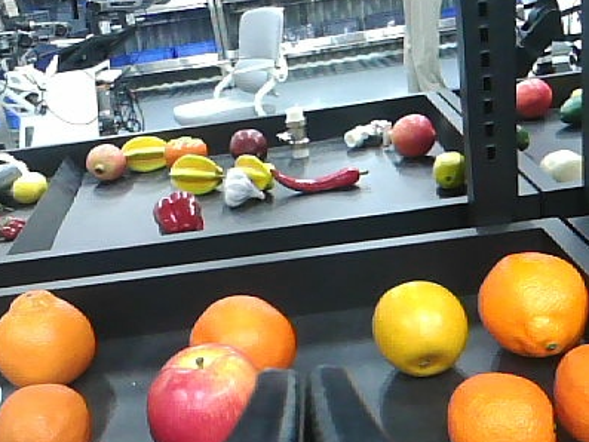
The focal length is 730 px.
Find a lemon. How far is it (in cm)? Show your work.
Pixel: (420, 321)
Opposite edges: (373, 328), (468, 328)
Apparent size = 468 - 373 = 95 px
Physical size ≈ 8.4 cm
Depth = focal length · physical size / apparent size = 730 · 8.4 / 95 = 64.5 cm
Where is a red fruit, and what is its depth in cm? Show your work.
Pixel: (534, 95)
Opposite edges: (534, 77), (534, 117)
Apparent size = 117 - 77 = 40 px
Physical size ≈ 8.0 cm
Depth = focal length · physical size / apparent size = 730 · 8.0 / 40 = 146.0 cm
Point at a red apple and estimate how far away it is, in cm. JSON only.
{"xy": [202, 389], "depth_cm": 54.6}
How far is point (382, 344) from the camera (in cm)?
65.9
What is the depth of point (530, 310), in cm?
63.0
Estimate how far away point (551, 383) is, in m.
0.63
